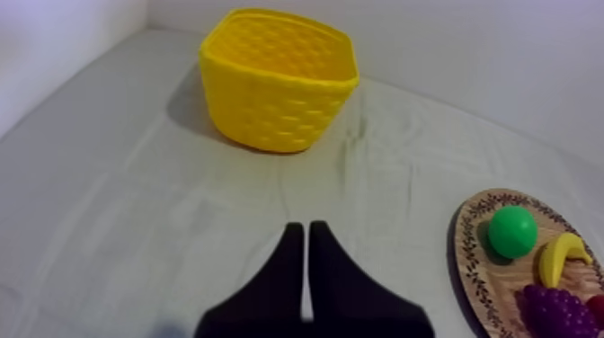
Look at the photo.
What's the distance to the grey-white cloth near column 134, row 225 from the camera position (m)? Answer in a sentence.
I'd say 0.319 m.
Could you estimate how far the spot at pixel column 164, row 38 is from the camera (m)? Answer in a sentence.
The depth is 0.638 m.
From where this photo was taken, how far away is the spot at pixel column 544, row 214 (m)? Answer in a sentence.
It's roughly 0.468 m from the lens.
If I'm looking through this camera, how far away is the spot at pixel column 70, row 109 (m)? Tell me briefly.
Roughly 0.423 m from the viewpoint.
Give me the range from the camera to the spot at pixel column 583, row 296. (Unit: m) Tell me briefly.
Roughly 0.357 m from the viewpoint.
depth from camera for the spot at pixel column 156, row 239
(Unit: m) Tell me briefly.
Depth: 0.314 m.
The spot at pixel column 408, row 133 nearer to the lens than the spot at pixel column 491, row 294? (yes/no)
No
